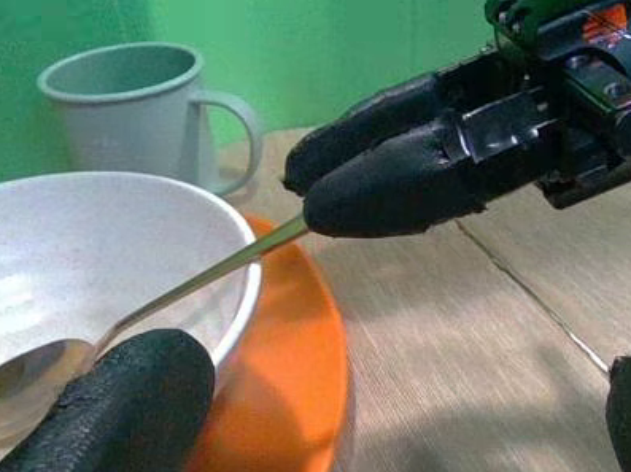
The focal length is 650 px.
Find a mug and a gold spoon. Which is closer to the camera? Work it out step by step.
Mug: pixel (129, 99), depth ≈ 29.8 cm
Gold spoon: pixel (2, 407), depth ≈ 22.5 cm
Comparison: 22.5 < 29.8
Closer: gold spoon
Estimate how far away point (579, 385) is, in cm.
24.7
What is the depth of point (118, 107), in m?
0.30
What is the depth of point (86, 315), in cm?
25.0
